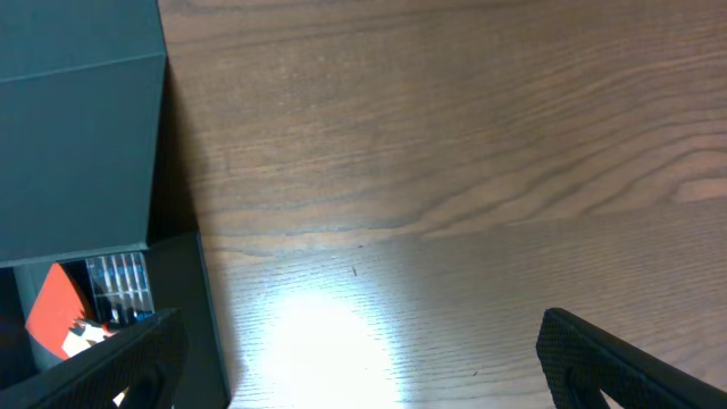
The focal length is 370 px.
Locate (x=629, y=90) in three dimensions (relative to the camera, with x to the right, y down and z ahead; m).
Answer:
(0.235, -0.098, 0.318)

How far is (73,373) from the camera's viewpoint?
0.199 feet

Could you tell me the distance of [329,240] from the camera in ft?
1.142

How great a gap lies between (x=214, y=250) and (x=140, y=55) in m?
0.194

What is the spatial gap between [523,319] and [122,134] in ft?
1.301

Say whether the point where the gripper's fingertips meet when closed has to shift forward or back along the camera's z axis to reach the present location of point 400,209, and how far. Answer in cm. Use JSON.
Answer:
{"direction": "forward", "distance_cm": 24.6}

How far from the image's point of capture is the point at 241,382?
36.9 centimetres

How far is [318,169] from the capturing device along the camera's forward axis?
1.121ft

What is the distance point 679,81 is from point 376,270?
0.312m

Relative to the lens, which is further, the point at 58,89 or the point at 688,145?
the point at 58,89

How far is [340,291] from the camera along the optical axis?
13.88 inches

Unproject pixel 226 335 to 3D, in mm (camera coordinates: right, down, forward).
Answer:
(-133, 132, 365)

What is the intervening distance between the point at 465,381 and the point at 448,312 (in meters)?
0.071

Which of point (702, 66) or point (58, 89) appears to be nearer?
point (702, 66)

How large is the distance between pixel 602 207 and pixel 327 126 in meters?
0.259

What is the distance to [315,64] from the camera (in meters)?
0.332

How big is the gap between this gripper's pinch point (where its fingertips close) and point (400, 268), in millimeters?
256

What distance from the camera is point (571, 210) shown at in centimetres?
33.1

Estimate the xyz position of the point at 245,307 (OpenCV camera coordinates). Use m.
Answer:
(-0.112, 0.102, 0.360)

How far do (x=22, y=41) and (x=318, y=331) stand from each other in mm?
390

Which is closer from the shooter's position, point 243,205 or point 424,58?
point 424,58

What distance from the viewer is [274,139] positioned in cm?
34.1

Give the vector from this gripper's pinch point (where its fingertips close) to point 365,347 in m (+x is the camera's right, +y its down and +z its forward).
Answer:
(0.005, 0.105, 0.262)

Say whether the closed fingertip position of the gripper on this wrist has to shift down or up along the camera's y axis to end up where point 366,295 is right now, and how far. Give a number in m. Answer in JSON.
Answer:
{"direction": "down", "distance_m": 0.054}

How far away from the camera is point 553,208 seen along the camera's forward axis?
0.332 m
